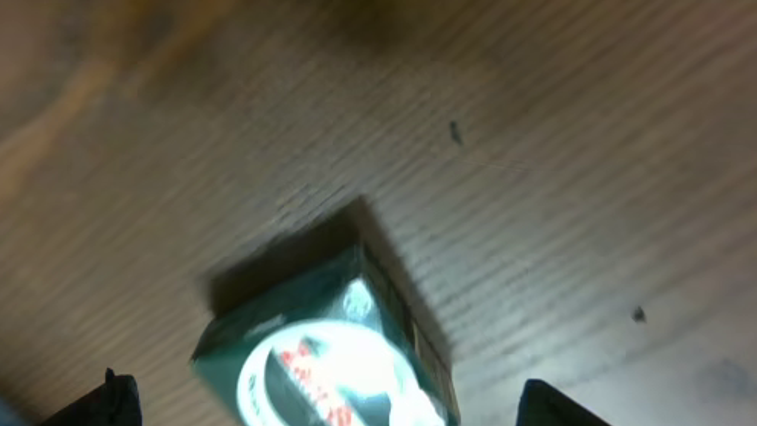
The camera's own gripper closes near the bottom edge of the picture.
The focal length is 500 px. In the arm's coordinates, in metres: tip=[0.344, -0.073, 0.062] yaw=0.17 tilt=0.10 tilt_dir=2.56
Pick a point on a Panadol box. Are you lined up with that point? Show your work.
Panadol box: pixel (318, 359)
Spot straight below the gripper: (341, 300)
Offset right in the picture: about -0.006 m
Offset up in the picture: about -0.019 m
Picture right, in the arm's axes = (cos(yaw), sin(yaw)) = (cos(0.17), sin(0.17)) = (0.986, 0.169)
Picture up, in the arm's axes = (-sin(yaw), cos(yaw)) = (-0.169, 0.986)
Move = offset right * picture right + offset up * picture up = -0.006 * (0.986, 0.169) + (-0.019) * (-0.169, 0.986) = (-0.003, -0.020) m
New position = tip + move = (0.344, -0.073) + (-0.003, -0.020) = (0.341, -0.093) m
Length of the move = sqrt((-0.003)^2 + (-0.020)^2) = 0.02022 m
Lined up (within 0.02 m)? 0.02022 >= 0.02, so no
